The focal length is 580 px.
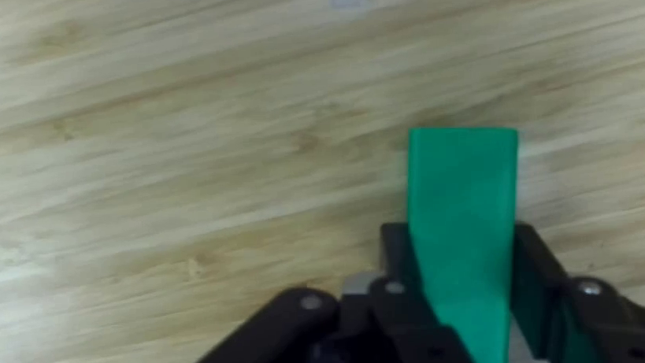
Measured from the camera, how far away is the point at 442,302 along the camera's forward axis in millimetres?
156

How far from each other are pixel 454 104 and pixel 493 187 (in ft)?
0.094

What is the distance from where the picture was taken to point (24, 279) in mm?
188

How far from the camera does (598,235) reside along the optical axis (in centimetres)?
16.7

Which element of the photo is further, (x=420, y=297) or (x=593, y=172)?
(x=593, y=172)

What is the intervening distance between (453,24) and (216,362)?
0.374 feet

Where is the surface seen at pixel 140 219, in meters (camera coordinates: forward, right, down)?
(0.181, -0.056, 0.012)

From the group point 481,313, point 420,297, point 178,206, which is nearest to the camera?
point 420,297

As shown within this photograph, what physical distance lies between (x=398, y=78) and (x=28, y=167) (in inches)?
4.57

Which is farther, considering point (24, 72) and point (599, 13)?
point (24, 72)

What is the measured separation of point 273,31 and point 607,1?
0.312ft

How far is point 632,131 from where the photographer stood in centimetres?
16.2

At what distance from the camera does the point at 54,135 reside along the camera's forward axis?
181 millimetres

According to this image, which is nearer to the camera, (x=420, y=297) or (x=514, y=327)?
(x=420, y=297)

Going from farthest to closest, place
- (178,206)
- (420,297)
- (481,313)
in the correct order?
(178,206) > (481,313) > (420,297)

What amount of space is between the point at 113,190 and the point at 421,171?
0.094m

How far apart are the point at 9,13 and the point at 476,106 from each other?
0.141m

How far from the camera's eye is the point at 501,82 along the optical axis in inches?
6.49

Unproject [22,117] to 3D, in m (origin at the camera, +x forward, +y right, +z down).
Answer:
(0.182, -0.091, -0.019)

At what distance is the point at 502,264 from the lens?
0.154 metres

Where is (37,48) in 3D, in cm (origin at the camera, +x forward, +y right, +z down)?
(17.9, -8.5, -4.0)

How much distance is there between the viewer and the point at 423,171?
0.510 feet

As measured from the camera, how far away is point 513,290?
0.159 metres
